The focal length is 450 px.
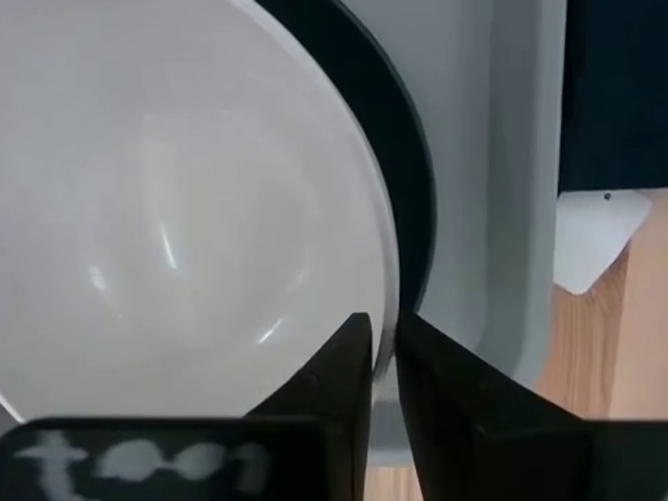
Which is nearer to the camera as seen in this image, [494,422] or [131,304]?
[494,422]

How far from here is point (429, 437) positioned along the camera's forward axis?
77mm

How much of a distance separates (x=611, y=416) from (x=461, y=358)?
17.7 cm

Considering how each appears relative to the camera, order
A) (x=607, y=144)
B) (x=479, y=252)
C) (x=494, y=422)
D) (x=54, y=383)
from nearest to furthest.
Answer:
(x=494, y=422) < (x=54, y=383) < (x=607, y=144) < (x=479, y=252)

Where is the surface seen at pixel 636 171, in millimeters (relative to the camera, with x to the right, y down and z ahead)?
(112, -29, 163)

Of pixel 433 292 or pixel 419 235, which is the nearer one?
pixel 419 235

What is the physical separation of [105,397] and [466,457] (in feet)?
0.404

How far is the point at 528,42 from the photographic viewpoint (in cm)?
15.7

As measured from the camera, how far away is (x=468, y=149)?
0.599ft

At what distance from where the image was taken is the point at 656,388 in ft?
0.657

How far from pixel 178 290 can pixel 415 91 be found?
118 mm

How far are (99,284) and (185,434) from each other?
135 mm

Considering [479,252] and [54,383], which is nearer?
[54,383]

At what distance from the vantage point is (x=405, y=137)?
17.1 cm

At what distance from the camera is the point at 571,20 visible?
155 millimetres

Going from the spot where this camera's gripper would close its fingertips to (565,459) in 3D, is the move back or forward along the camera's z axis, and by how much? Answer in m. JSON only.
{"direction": "back", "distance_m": 0.070}

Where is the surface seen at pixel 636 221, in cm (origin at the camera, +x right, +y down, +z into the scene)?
(12.5, -1.2, 18.2)

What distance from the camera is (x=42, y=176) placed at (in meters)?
0.141

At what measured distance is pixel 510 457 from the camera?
49mm

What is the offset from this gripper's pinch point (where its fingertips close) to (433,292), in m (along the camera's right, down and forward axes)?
(0.031, -0.001, 0.090)

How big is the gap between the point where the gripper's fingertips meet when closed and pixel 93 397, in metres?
0.098

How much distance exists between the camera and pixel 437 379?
0.072 metres

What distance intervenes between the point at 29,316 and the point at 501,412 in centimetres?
14.4

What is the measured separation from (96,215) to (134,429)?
13.3 centimetres

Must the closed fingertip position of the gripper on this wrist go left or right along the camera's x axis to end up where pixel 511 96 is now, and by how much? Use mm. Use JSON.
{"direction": "right", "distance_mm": 54}

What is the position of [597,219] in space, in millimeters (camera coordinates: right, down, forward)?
(109, -13, 182)

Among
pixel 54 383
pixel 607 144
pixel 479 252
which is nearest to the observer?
pixel 54 383
